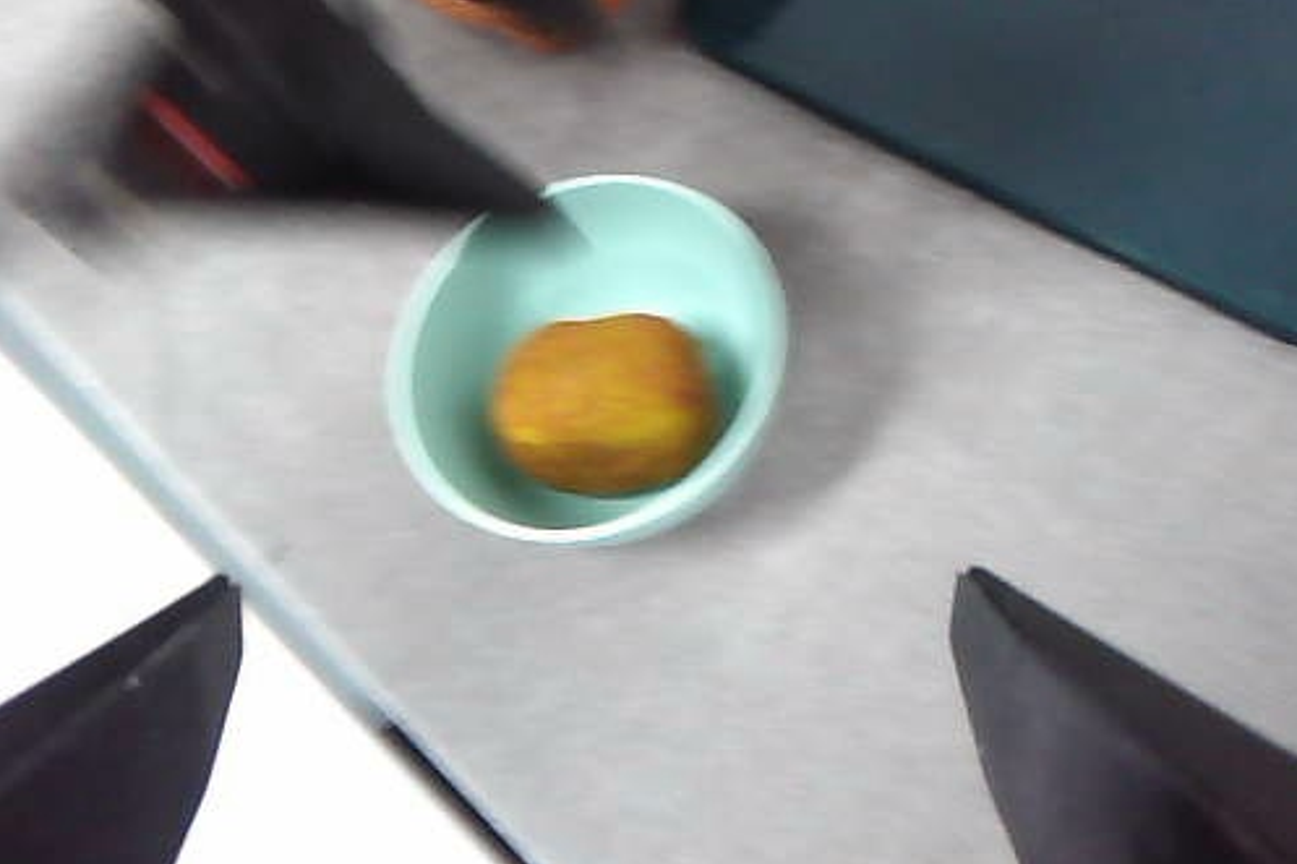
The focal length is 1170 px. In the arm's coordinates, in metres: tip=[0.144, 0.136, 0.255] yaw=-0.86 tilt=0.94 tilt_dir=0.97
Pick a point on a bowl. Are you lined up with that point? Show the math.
Bowl: pixel (632, 241)
Spot straight below the gripper: (876, 861)
Offset right in the picture ≈ -0.055 m
Offset up in the picture ≈ 0.187 m
Picture right, in the arm's axes = (cos(yaw), sin(yaw)) = (cos(-0.86), sin(-0.86)) = (0.652, -0.758)
Picture up, in the arm's axes = (-sin(yaw), cos(yaw)) = (0.758, 0.652)
Move = offset right * picture right + offset up * picture up = -0.055 * (0.652, -0.758) + 0.187 * (0.758, 0.652) = (0.106, 0.164) m
Target = tip + move = (0.144, 0.136) + (0.106, 0.164) = (0.250, 0.300) m
Distance to move = sqrt(0.106^2 + 0.164^2) = 0.195 m
Lined up (within 0.02 m)? 0.195 >= 0.02, so no
